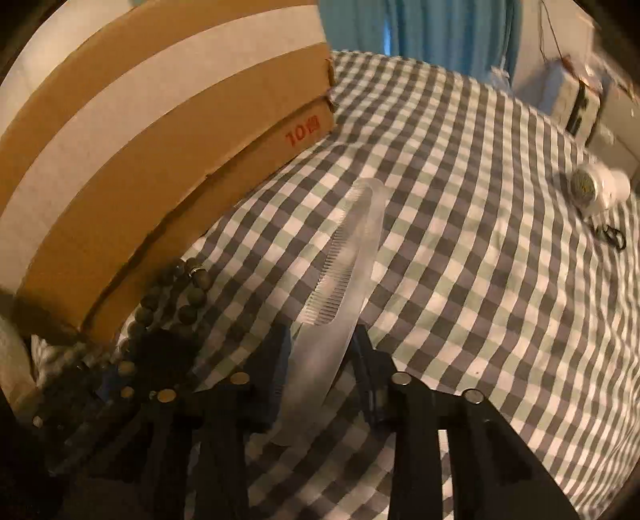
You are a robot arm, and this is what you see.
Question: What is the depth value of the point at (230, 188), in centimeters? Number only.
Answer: 13.5

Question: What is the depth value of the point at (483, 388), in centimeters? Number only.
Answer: 7.9

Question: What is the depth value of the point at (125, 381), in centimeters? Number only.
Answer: 9.0

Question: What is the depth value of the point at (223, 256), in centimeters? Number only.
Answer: 13.0

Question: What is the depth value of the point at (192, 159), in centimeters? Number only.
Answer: 10.1

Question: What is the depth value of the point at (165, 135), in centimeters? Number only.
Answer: 8.1

